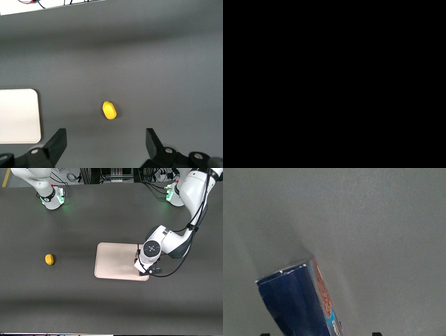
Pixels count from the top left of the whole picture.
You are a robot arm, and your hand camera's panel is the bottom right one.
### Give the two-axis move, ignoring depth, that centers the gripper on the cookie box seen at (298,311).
0.013 m left, then 0.034 m up

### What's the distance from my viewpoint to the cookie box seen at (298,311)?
0.126 m

